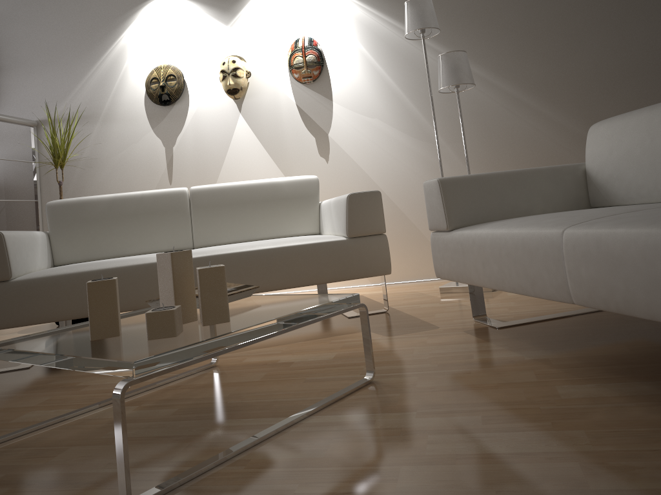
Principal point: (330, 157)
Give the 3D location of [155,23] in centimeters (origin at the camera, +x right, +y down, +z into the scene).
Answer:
(-132, -101, 427)

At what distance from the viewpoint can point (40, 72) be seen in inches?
176

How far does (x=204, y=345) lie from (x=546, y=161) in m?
2.92

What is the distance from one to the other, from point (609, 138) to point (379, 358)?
1.19 metres

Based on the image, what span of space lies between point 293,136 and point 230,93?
55cm

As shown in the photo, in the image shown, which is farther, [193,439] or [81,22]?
[81,22]

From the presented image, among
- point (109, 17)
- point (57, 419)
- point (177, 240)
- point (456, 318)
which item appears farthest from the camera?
point (109, 17)

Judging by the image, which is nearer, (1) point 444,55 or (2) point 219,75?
(1) point 444,55

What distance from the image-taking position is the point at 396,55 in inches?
151

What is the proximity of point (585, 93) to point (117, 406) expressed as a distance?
10.9ft

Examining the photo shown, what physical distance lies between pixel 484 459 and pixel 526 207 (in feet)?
4.19

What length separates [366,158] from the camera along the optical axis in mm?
3822

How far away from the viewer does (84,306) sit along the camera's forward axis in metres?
2.29

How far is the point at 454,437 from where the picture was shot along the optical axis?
45.4 inches

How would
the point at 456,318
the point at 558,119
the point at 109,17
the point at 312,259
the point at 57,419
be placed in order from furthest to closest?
the point at 109,17 → the point at 558,119 → the point at 312,259 → the point at 456,318 → the point at 57,419

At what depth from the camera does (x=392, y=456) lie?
3.59 feet

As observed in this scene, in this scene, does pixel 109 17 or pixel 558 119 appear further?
pixel 109 17

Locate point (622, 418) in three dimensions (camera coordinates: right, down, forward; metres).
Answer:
(0.59, 0.53, 1.15)

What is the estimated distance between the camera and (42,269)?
8.73ft

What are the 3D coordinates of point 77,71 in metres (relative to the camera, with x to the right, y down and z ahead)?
(-1.96, -0.67, 4.38)

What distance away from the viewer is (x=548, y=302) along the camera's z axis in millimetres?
2465

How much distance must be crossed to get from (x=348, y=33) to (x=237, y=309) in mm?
2710

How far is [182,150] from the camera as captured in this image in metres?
4.13
